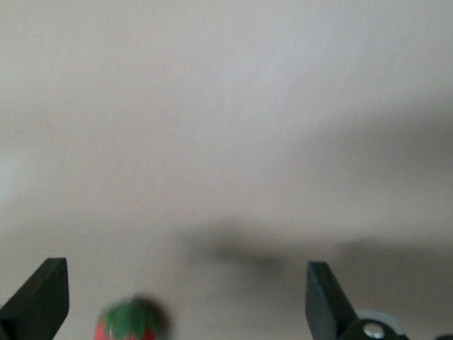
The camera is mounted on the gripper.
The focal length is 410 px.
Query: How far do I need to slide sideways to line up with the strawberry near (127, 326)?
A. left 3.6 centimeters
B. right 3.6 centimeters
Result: A
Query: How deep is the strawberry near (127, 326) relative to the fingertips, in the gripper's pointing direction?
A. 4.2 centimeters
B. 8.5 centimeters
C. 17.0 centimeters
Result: A
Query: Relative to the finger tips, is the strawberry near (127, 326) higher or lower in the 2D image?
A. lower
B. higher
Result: A
